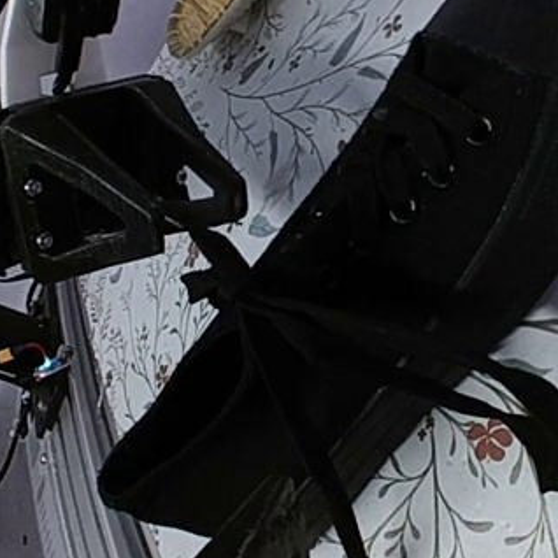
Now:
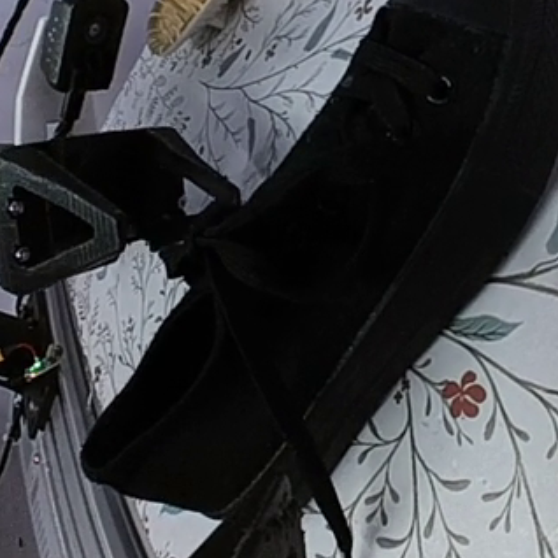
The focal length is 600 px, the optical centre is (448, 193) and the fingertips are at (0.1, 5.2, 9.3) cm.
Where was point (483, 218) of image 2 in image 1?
[519, 266]
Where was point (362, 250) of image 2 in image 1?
[393, 291]
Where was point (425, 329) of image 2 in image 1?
[453, 369]
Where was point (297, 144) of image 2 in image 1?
[326, 174]
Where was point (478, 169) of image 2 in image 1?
[517, 219]
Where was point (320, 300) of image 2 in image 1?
[348, 340]
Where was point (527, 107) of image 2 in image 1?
out of view
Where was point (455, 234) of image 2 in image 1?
[490, 282]
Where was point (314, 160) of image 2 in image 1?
[346, 195]
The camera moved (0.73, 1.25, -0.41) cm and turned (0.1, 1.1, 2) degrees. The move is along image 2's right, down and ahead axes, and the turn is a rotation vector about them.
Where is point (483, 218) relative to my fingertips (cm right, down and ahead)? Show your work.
Match in image 1: (519, 266)
Lens distortion: small
With the camera's turn undone = (519, 266) rotated by (-0.1, -1.1, -2) degrees = (510, 265)
Parallax in y = 265 - 218 = 47 px
Pixels from centre = 265 - 193 = 72 px
Depth = (focal length · move down - pixels from centre · move ahead) / parallax = (600 · 1.25 - 72 · (-0.41)) / 47 = (750 - (-29.52)) / 47 = 779.52 / 47 = 16.6 cm
Right of the camera = (x - centre x) · depth / focal length = (483 - 448) · 16.6 / 600 = 1.0 cm
Down from the camera = (y - centre y) · depth / focal length = (218 - 193) · 16.6 / 600 = 0.7 cm
From the fingertips = (right, down, depth) - fingertips = (1.0, 0.7, 16.6) - (0.1, 5.2, 9.3) = (0.9, -4.5, 7.3) cm
Between the fingers? no
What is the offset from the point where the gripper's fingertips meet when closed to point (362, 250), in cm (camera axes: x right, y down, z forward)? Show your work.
Match in image 1: (393, 291)
Lens distortion: small
With the camera's turn undone = (393, 291) rotated by (-0.1, -1.1, -2) degrees = (385, 294)
Parallax in y = 294 - 250 = 44 px
Pixels from centre = 294 - 193 = 101 px
Depth = (focal length · move down - pixels from centre · move ahead) / parallax = (600 · 1.25 - 101 · (-0.41)) / 44 = (750 - (-41.41)) / 44 = 791.41 / 44 = 18.0 cm
Right of the camera = (x - centre x) · depth / focal length = (362 - 448) · 18.0 / 600 = -2.6 cm
Down from the camera = (y - centre y) · depth / focal length = (250 - 193) · 18.0 / 600 = 1.7 cm
From the fingertips = (right, down, depth) - fingertips = (-2.6, 1.7, 18.0) - (0.1, 5.2, 9.3) = (-2.7, -3.5, 8.7) cm
Between the fingers? no
